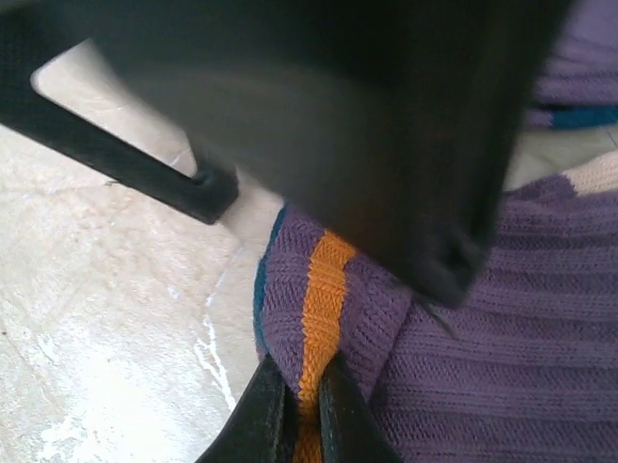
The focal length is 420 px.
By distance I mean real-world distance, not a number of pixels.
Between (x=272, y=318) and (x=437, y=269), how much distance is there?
1.88 inches

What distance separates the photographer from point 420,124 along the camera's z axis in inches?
3.03

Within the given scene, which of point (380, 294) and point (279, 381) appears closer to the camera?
point (279, 381)

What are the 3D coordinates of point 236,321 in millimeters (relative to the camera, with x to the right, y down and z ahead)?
(-22, 27, 125)

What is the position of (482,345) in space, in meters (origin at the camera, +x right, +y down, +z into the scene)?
(0.044, 0.029, 0.108)

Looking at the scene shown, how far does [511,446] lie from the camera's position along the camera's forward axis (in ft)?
0.316

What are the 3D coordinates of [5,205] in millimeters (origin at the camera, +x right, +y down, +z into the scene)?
(-113, -10, 153)

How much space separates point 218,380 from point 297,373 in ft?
0.166

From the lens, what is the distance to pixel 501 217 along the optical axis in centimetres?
12.2

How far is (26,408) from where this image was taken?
0.121 m

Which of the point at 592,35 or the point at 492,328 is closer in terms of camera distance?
the point at 492,328

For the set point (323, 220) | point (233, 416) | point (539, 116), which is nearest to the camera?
point (233, 416)

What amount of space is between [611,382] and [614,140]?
0.081 meters

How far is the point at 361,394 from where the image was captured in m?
0.071

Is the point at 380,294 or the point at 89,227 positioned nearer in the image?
the point at 380,294

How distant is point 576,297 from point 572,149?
5.4 cm

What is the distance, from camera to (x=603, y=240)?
11.5 cm

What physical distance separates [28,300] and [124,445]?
2.34 inches

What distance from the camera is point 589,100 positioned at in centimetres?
12.0

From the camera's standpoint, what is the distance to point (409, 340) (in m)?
0.111

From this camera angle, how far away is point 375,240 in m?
0.100

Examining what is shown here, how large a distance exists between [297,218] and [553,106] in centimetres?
8.7

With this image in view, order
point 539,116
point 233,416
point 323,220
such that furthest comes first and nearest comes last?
point 539,116 → point 323,220 → point 233,416
